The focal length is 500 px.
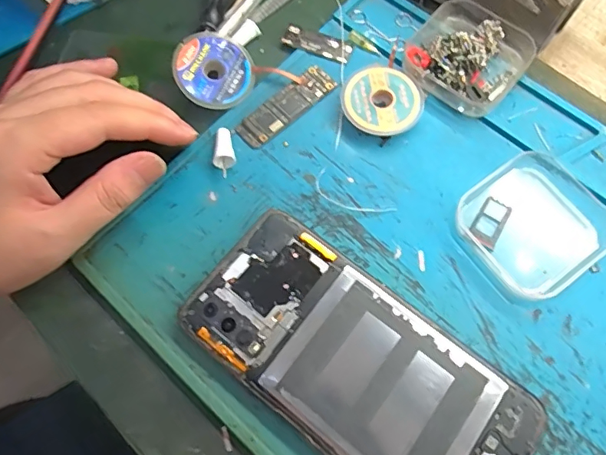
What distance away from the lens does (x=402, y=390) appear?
22.6cm

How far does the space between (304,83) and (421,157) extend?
0.08 m

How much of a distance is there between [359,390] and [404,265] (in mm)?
65

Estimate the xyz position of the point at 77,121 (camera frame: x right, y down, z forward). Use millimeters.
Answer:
(-100, -47, 222)

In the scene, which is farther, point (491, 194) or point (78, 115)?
point (491, 194)

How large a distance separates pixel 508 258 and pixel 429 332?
0.193ft

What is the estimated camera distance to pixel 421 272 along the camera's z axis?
0.827 ft

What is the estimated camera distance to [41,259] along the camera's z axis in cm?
22.9

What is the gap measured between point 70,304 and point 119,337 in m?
0.03

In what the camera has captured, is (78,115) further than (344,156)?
No

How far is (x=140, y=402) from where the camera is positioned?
0.784 feet

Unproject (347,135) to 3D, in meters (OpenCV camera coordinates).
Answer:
(0.025, -0.052, 0.277)

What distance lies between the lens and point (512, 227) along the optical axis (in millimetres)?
256

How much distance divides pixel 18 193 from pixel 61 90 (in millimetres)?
54

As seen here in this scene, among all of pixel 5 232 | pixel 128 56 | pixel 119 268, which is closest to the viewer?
pixel 5 232

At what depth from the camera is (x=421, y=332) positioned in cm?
23.5

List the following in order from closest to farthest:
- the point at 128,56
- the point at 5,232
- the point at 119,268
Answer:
1. the point at 5,232
2. the point at 119,268
3. the point at 128,56

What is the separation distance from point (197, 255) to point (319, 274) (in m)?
0.06

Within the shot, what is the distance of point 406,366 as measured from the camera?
9.04 inches

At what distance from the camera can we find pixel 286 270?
24.6 centimetres

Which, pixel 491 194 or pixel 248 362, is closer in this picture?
pixel 248 362

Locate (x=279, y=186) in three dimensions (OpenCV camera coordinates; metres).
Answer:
(-0.013, -0.023, 0.271)

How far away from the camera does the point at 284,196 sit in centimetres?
26.8
